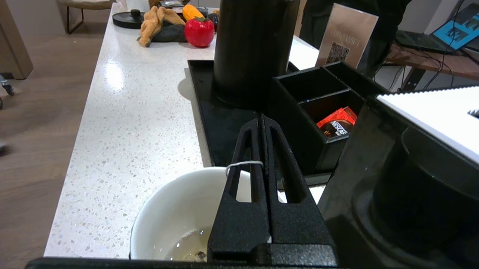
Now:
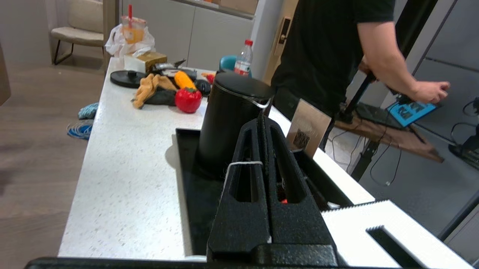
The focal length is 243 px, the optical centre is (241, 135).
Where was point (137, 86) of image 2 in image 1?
[141, 23]
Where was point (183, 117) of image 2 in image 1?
[196, 52]
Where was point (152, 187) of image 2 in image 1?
[165, 118]
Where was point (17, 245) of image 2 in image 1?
hidden
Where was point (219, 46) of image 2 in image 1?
out of view
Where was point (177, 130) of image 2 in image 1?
[189, 61]
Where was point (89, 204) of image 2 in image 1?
[95, 138]
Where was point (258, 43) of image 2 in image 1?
out of view
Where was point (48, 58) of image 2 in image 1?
[61, 28]
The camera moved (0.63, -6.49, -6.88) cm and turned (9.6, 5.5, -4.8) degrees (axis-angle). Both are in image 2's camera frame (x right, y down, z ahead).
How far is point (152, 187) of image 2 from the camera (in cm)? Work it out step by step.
In image 1: (165, 118)
Lens distortion: small
Without the rotation = (165, 118) rotated by (-9.6, -5.5, 4.8) degrees = (139, 151)
Shift in y = 151 - 187 = -36 px
Pixels from centre = 151 - 135 = 16 px
Depth = (focal length · move down - pixels from centre · move ahead) / shift = (243 · (-6.49) - 16 · (-6.88)) / (-36) = (-1577.07 - (-110.08)) / (-36) = -1466.99 / (-36) = 40.7 cm
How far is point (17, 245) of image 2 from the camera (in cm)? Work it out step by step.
In image 1: hidden, so can't triangulate
Depth ≈ 105.5 cm
